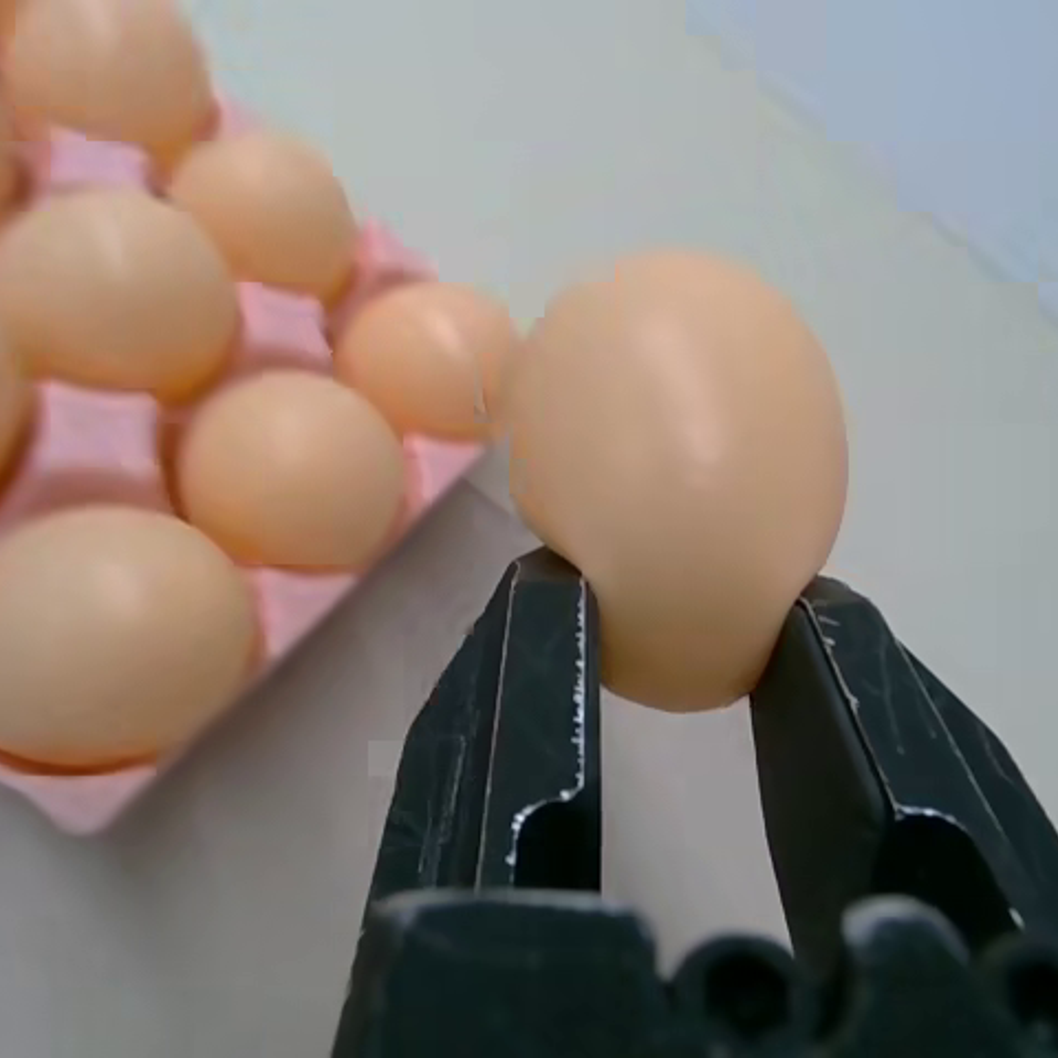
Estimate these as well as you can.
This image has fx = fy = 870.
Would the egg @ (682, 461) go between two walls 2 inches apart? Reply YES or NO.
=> YES
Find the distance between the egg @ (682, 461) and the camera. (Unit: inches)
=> 3.3
